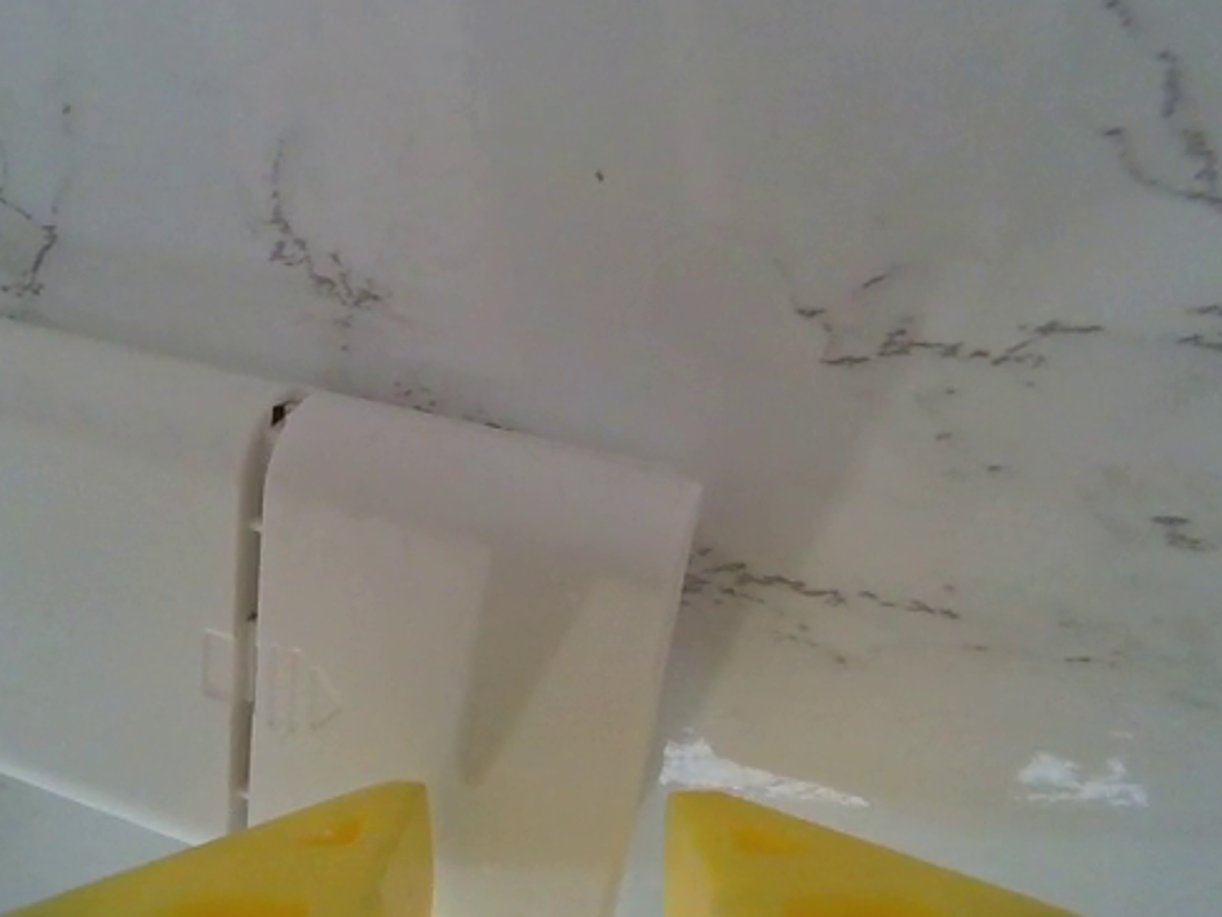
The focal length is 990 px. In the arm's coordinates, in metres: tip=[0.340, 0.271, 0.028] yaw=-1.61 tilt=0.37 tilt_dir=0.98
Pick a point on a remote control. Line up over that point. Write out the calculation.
Remote control: at (43, 522)
Going straight down, the gripper lands at: (552, 827)
Offset right in the picture ≈ -0.054 m
Offset up in the picture ≈ 0.027 m
Picture right, in the arm's axes = (cos(yaw), sin(yaw)) = (cos(-1.61), sin(-1.61)) = (-0.039, -0.999)
Picture up, in the arm's axes = (-sin(yaw), cos(yaw)) = (0.999, -0.039)
Move = offset right × picture right + offset up × picture up = -0.054 × (-0.039, -0.999) + 0.027 × (0.999, -0.039) = (0.029, 0.053) m
Goal = tip + move = (0.340, 0.271) + (0.029, 0.053) = (0.369, 0.324) m
Length of the move = √(0.029² + 0.053²) = 0.060 m
Lined up before the move (within 0.02 m)? 0.060 ≥ 0.02, so no
